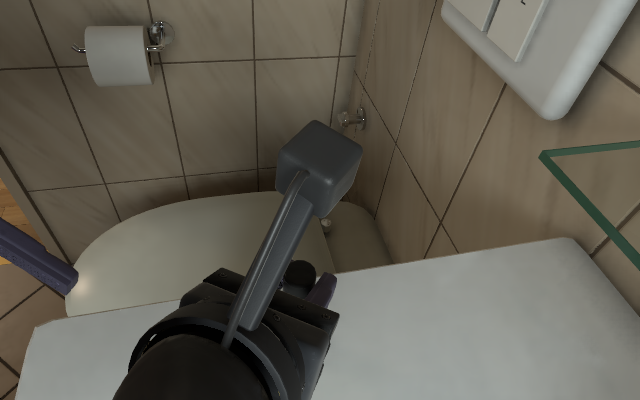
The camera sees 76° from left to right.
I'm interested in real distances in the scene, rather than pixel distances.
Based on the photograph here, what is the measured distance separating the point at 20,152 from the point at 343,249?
30.72 inches

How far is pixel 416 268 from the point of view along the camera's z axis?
372 mm

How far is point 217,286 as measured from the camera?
201 mm

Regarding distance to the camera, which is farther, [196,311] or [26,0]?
[26,0]

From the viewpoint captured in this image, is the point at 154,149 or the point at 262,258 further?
the point at 154,149

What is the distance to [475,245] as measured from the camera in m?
0.588

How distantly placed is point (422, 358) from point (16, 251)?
27.5 centimetres

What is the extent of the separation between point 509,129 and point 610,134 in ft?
0.435

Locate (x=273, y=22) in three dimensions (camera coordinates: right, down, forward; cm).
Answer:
(-9.9, -37.8, 87.1)

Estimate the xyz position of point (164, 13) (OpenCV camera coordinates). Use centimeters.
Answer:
(-30.7, -36.8, 80.7)

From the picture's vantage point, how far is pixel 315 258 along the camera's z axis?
830mm

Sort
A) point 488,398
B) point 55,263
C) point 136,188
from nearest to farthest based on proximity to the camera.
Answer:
1. point 55,263
2. point 488,398
3. point 136,188

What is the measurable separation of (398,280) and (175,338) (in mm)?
250

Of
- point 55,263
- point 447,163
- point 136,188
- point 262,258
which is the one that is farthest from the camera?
point 136,188

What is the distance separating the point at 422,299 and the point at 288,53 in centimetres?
73.3

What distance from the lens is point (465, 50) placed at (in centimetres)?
55.8

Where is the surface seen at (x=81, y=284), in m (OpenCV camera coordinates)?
(-0.435, 0.154, 0.746)

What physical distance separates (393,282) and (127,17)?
0.753m

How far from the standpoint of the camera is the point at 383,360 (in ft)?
1.019

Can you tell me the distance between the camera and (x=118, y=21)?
797 mm

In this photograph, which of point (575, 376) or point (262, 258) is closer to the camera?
point (262, 258)

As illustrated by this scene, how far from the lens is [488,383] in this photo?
0.306 m

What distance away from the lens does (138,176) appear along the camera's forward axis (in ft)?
3.547
